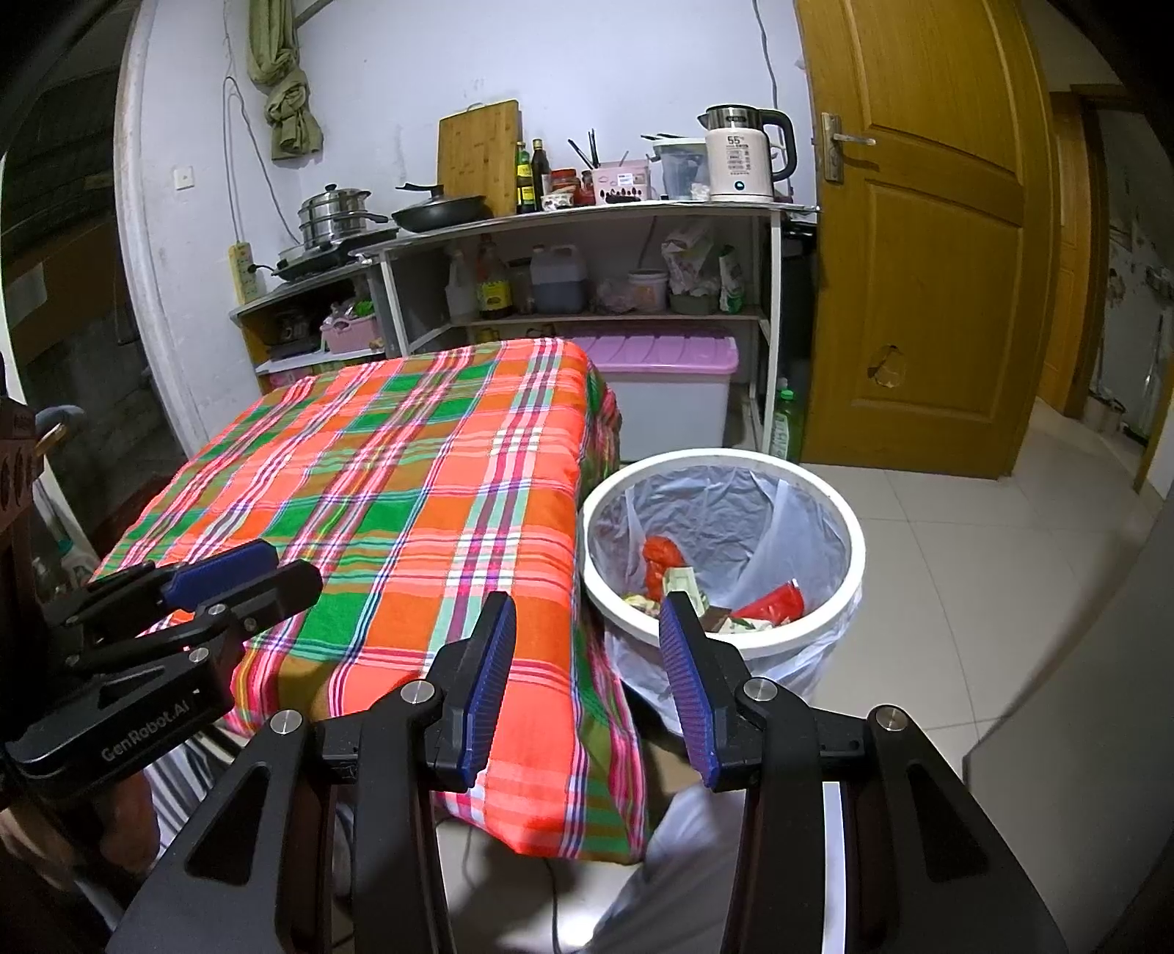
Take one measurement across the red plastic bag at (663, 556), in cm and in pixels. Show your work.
Actual size ~ 5.2 cm
Opposite edges: (645, 582), (673, 542)
Size in pixels = sqrt((673 - 645)**2 + (582 - 542)**2) = 49 px
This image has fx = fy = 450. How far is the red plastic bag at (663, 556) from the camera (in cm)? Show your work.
Distance = focal length * actual size / size in pixels = 450 * 5.2 / 49 = 47.8 cm
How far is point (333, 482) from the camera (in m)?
0.387
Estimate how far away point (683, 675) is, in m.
0.089
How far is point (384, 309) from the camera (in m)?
1.110
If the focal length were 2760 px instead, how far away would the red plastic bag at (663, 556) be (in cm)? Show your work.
Distance = focal length * actual size / size in pixels = 2760 * 5.2 / 49 = 292.9 cm
